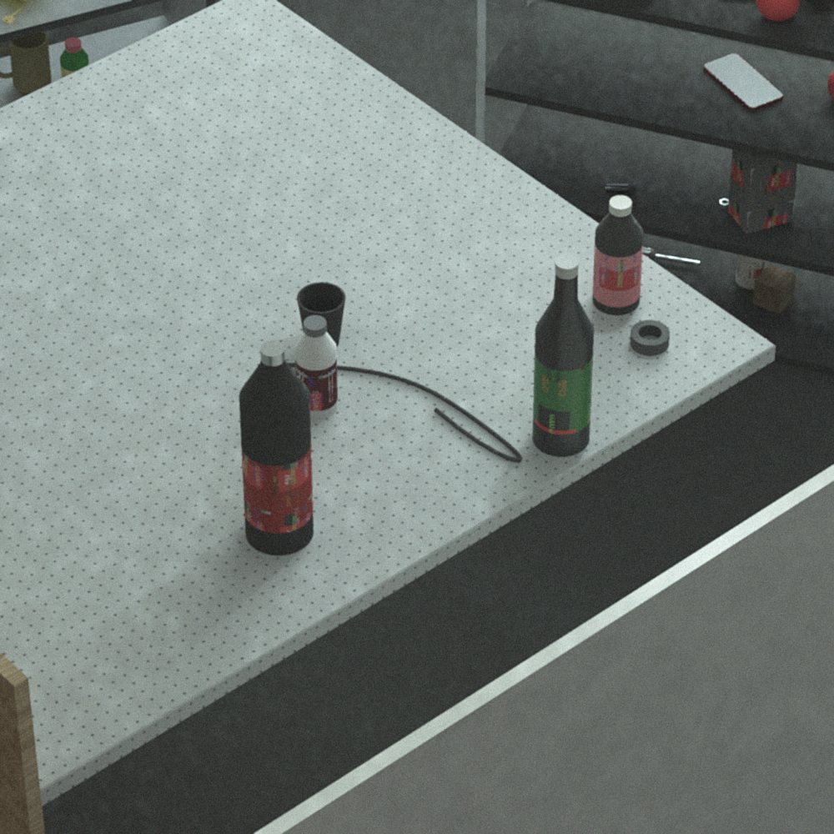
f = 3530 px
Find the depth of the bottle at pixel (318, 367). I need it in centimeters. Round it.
approximately 463 centimeters

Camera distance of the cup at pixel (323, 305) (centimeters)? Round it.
approximately 480 centimeters

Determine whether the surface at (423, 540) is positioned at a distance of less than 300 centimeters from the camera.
no

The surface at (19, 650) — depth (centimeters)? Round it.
approximately 437 centimeters

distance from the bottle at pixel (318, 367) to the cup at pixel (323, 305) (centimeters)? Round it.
approximately 19 centimeters

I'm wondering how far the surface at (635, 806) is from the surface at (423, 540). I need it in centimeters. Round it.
approximately 44 centimeters

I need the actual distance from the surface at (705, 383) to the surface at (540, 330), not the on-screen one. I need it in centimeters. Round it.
approximately 32 centimeters

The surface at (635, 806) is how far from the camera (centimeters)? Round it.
approximately 440 centimeters

